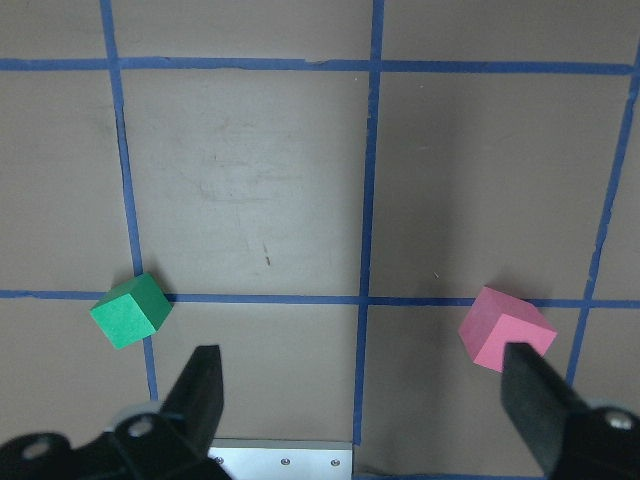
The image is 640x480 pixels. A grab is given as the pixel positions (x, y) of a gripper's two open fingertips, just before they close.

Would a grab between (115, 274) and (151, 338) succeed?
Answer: Yes

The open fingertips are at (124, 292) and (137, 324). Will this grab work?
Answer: No

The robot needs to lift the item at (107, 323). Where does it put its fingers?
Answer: [[106, 282], [161, 329]]

